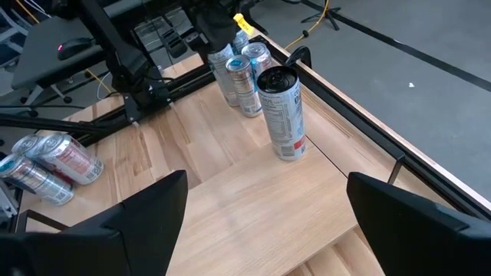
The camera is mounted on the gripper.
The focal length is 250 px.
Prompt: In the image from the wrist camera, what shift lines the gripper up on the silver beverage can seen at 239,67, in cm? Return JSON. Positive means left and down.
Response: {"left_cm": 3.1, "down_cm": -1.4}

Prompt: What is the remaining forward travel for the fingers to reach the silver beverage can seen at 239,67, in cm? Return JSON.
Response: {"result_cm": 40.2}

